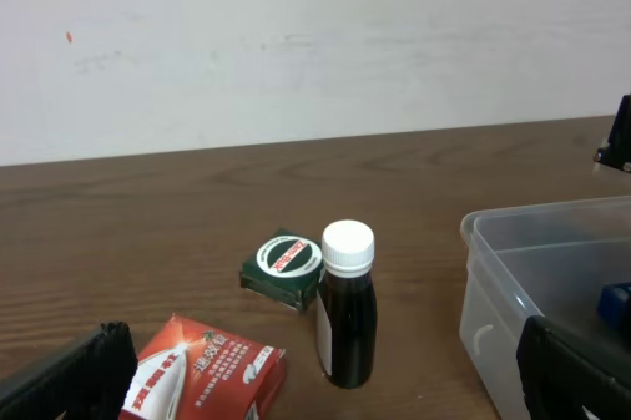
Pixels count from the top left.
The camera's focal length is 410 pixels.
<question>Is the 70 mm opening of the gripper wide enough for the white cap at (347, 239)? Reply YES or NO.</question>
<answer>YES</answer>
<question>The white cap at (347, 239) is the goal; which way does the small green box at (281, 271) move relative to the camera: farther or closer?</question>
<answer>closer</answer>
<question>Measured from the camera's view, what's the offset of the bottle at (344, 294) from the white cap at (347, 239) in left/right, up/down and forward/back? [millimeters]</question>
<answer>1 mm to the left, 32 mm down, 8 mm forward</answer>
<question>Does the bottle have a width below 46 mm? Reply YES or NO.</question>
<answer>YES</answer>
